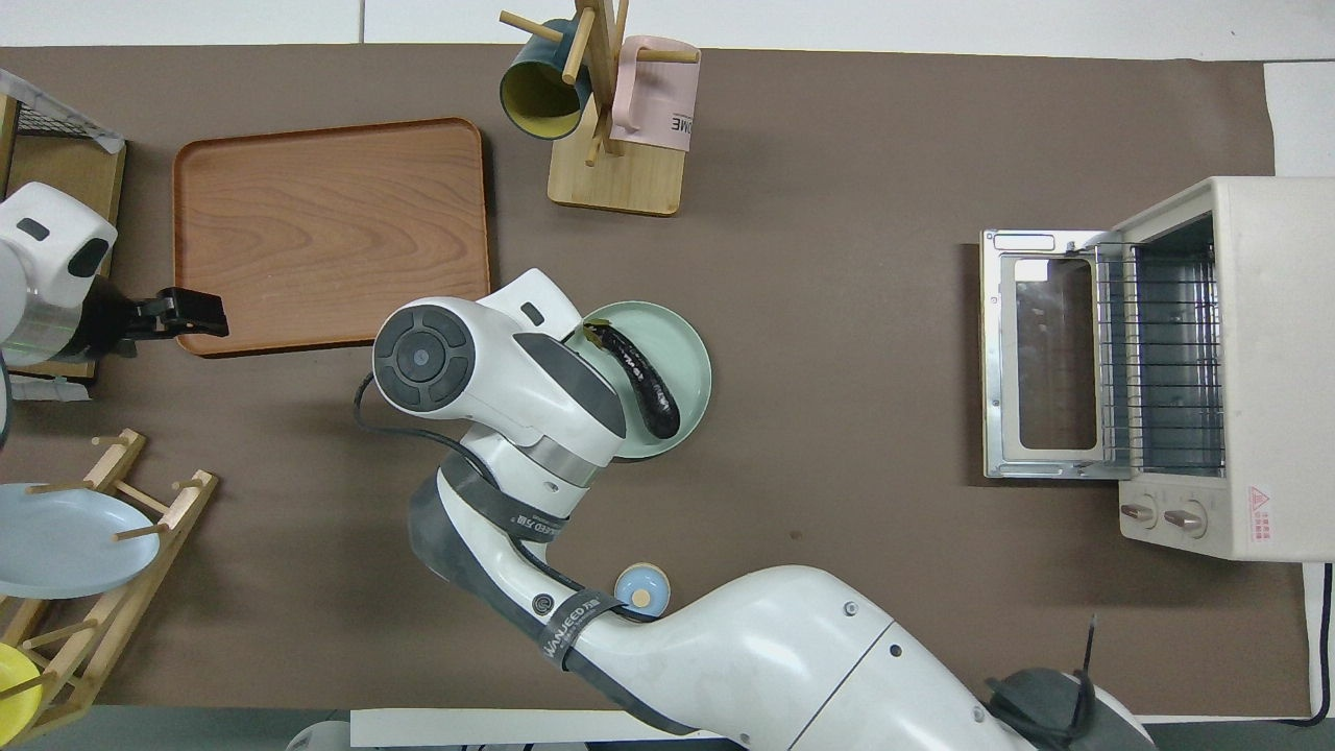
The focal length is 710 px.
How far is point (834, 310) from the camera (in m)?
0.86
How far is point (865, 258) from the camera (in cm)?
87.1
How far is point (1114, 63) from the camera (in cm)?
88.7
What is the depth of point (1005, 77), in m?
0.89
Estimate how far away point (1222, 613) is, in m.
0.83
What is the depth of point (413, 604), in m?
0.83
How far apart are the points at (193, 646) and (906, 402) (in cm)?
87.1
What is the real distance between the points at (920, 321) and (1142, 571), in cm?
39.0
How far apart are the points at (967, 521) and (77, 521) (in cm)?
100.3
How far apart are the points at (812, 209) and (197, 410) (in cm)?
77.4
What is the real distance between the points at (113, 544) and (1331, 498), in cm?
118.1
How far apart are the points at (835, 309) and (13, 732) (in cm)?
96.3
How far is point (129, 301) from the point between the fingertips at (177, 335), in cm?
11.6
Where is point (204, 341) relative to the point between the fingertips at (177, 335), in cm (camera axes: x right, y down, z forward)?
-7.6, -0.1, 15.7
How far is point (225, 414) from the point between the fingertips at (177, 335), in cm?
18.3
